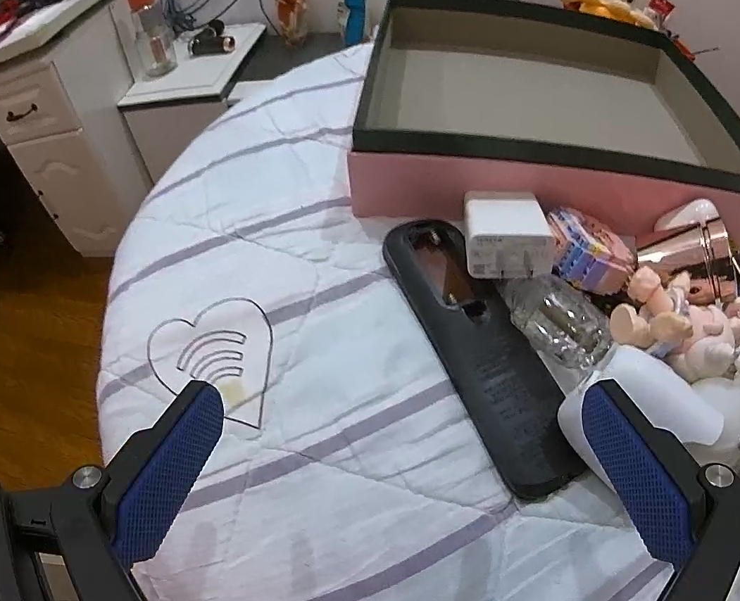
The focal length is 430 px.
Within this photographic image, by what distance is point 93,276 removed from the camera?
1.12m

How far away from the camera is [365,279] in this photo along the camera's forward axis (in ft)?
0.72

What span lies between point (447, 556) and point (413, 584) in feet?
0.06

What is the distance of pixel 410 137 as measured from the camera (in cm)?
19.9

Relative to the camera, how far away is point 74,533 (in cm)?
5.4

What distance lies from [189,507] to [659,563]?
20.2cm

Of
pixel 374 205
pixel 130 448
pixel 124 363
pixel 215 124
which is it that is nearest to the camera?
pixel 130 448

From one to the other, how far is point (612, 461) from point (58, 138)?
1.09 meters

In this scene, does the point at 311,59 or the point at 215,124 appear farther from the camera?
the point at 311,59

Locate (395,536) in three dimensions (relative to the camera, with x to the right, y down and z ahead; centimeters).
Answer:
(0.8, 9.3, 15.3)

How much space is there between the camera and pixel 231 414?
0.596ft

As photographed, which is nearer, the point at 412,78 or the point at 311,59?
the point at 412,78

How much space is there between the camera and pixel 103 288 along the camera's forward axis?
1.10 meters

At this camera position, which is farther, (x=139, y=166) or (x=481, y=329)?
(x=139, y=166)

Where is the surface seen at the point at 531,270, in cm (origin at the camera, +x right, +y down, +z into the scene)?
(7.4, -1.3, 18.9)

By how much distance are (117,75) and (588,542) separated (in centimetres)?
117.6

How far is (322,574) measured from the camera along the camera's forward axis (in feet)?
0.47

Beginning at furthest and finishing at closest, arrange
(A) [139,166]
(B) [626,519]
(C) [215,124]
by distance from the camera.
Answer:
(A) [139,166] > (C) [215,124] > (B) [626,519]

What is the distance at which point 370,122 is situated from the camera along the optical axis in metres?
0.23

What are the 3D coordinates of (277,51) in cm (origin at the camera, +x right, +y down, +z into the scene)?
(-25.4, -64.3, 98.1)

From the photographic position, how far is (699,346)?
154 mm

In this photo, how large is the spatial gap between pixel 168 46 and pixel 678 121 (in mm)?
1079

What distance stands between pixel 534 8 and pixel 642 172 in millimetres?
233
